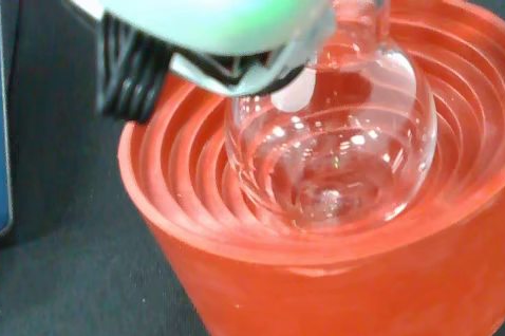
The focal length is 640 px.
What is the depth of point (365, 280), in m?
0.12
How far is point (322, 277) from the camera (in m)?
0.12
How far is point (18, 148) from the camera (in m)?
0.24
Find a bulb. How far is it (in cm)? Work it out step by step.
Pixel: (331, 152)
Opposite edges: (262, 208), (413, 61)
Size in the image = √((413 − 262)² + (208 − 61)²) = 211 px
Real size ≈ 4.7 cm
Distance = focal length × real size / size in the image = 640 × 4.7 / 211 = 14.3 cm
